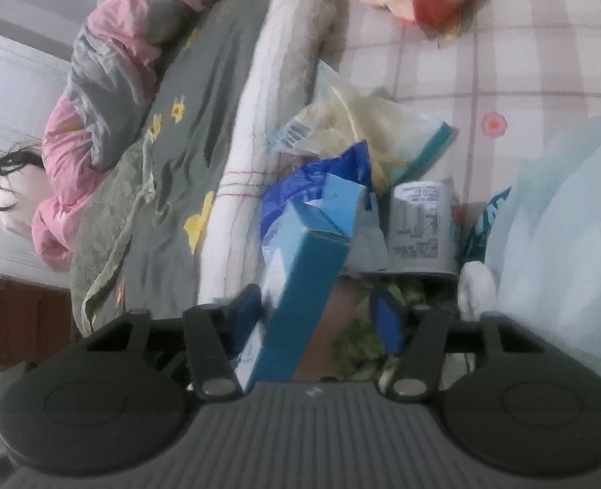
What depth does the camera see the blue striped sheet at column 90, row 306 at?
no blue striped sheet in this image
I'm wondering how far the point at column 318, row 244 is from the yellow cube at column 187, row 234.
not visible
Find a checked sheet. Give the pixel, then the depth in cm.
column 549, row 51, 16.7 cm
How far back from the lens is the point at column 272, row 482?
3.8 cm
